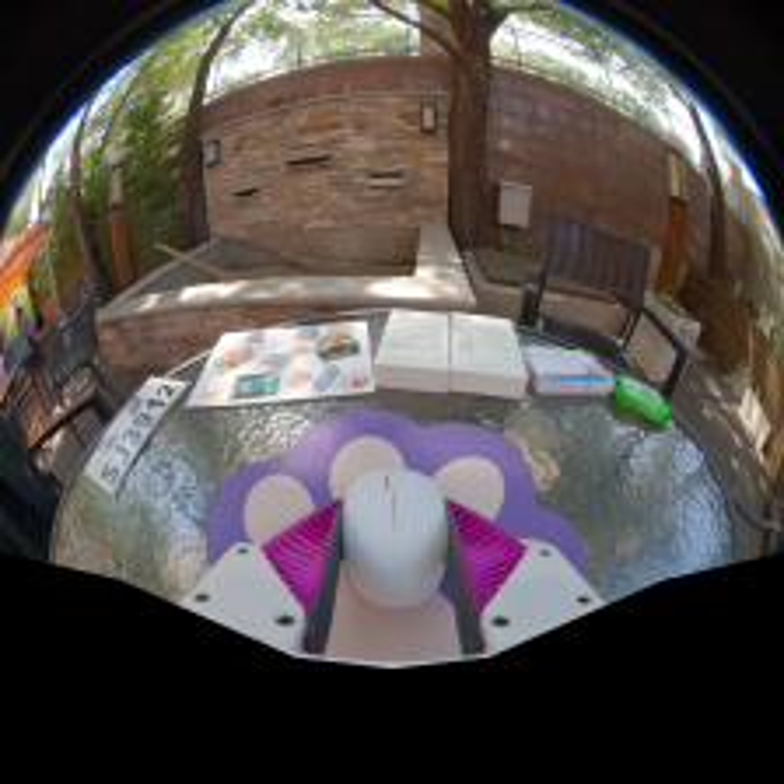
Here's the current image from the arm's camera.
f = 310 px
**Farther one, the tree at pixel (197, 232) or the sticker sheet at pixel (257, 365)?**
the tree

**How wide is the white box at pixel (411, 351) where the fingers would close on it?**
7.0 centimeters

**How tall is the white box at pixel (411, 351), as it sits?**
2.7 centimeters

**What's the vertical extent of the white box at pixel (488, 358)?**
2.7 centimeters

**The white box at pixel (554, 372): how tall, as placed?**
1.8 centimeters

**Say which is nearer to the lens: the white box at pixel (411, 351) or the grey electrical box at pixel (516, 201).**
the white box

